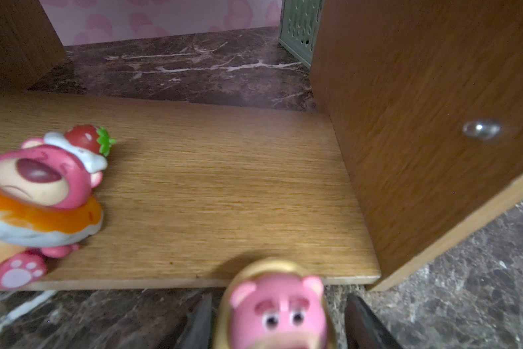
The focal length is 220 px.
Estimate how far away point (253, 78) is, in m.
0.287
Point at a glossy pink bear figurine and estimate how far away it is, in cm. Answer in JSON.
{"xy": [278, 331], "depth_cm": 7.4}
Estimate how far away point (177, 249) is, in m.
0.122
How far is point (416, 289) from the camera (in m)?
0.146
